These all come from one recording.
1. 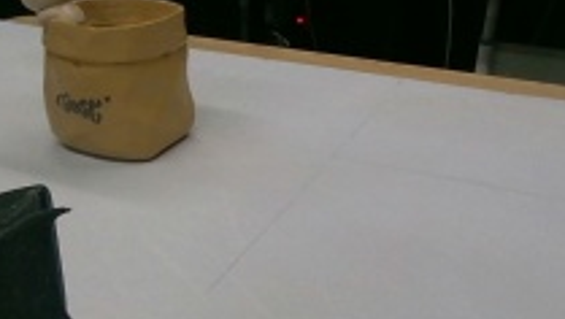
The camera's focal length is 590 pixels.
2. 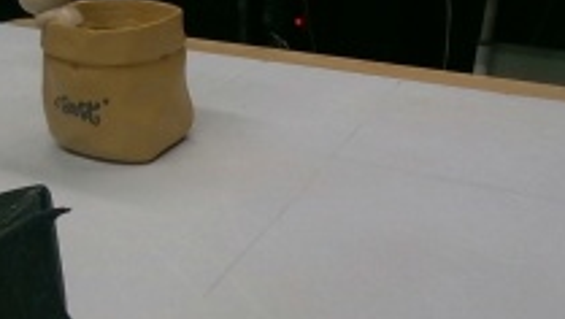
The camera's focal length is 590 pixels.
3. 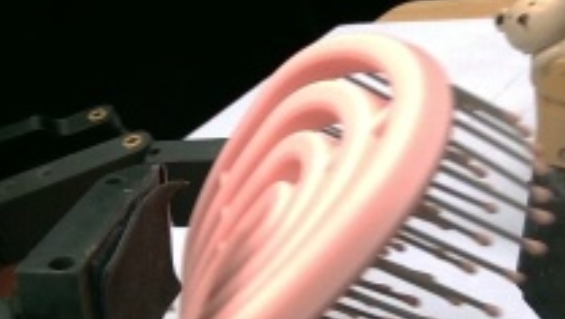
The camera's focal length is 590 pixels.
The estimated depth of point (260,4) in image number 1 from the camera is 198 centimetres.
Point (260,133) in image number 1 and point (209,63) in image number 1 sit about 15 centimetres from each other.
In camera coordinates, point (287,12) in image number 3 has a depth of 143 centimetres.
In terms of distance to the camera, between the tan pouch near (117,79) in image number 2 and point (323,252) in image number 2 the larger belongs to the tan pouch near (117,79) in image number 2.
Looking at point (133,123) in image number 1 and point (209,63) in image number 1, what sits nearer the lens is point (133,123) in image number 1.
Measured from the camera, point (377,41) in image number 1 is 181 centimetres away.
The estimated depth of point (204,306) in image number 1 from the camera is 22 centimetres.
